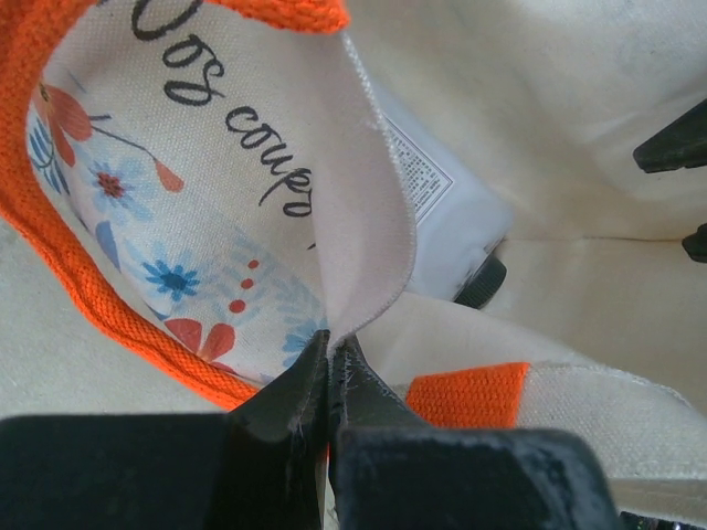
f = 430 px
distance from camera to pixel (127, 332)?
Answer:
6.7 inches
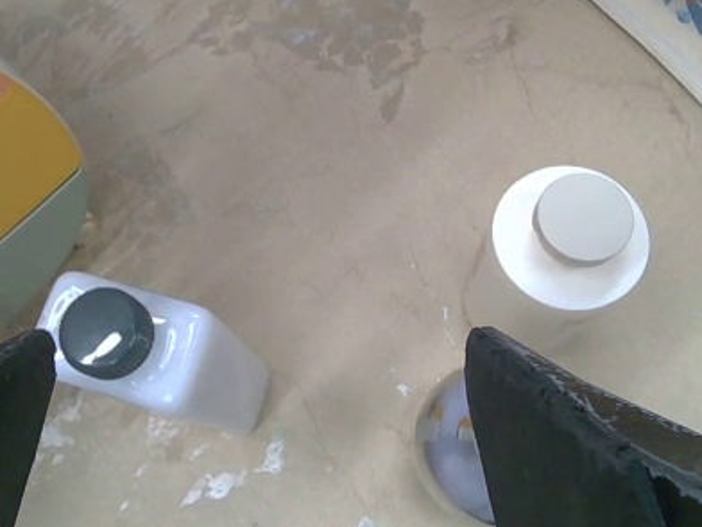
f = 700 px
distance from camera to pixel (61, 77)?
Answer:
20.1 inches
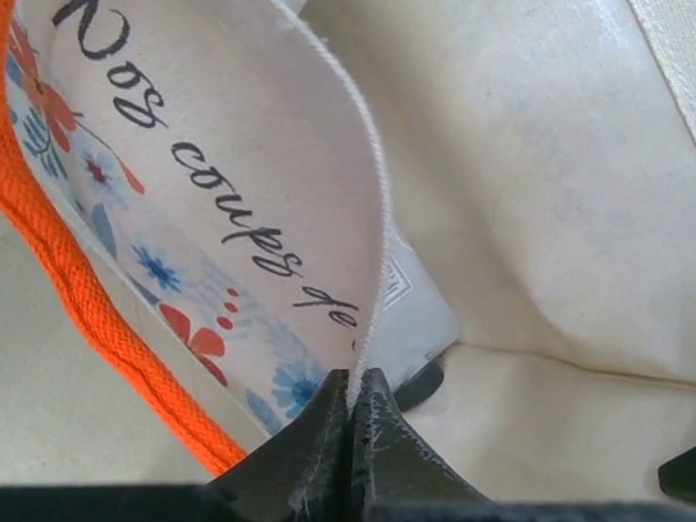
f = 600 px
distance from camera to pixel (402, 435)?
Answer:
3.8 inches
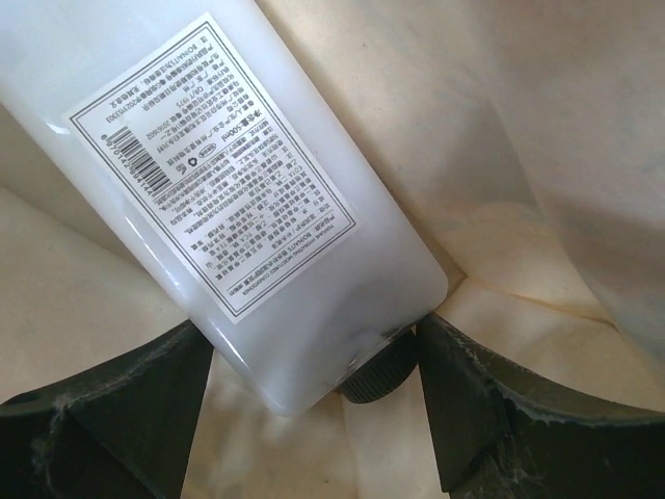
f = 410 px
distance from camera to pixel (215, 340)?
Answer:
4.5 inches
